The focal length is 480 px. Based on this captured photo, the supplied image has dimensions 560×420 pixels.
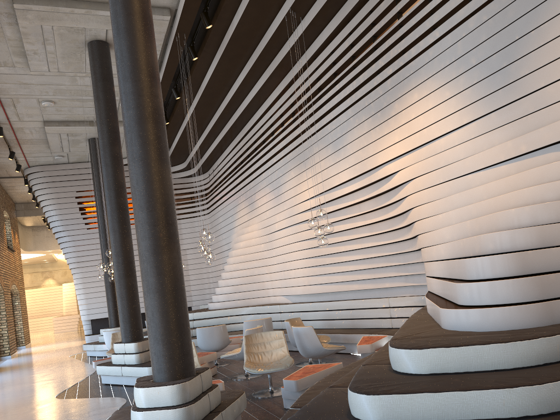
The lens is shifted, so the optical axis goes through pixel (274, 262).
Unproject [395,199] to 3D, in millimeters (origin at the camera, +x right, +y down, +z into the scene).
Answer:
(1710, -890, 6831)

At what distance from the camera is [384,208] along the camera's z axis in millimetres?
7341

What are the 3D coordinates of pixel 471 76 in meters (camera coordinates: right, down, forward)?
(2.09, -1.97, 5.12)

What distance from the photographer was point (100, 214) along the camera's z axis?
13.3 metres

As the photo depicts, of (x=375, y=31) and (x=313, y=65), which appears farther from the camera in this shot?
(x=313, y=65)

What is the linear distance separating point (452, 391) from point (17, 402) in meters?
7.53

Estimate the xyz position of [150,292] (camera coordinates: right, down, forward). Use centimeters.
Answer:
(-108, 26, 418)

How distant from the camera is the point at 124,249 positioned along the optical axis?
8315mm

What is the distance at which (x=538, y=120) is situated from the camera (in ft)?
14.6

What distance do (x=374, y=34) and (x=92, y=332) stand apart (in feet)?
45.7

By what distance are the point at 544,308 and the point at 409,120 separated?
11.6 feet

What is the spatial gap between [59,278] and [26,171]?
20.7m

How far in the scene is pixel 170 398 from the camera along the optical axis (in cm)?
395

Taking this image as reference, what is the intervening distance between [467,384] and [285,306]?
7.55m

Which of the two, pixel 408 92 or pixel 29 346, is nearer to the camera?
pixel 408 92

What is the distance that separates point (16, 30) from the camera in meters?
8.07

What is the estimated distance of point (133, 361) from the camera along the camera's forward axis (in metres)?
7.99

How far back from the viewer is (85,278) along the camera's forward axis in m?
16.3

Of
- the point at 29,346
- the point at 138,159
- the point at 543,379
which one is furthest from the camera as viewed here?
the point at 29,346

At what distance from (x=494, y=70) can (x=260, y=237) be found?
23.9ft

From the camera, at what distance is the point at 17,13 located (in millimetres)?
7390

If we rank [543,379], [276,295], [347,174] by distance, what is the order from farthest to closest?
[276,295] → [347,174] → [543,379]
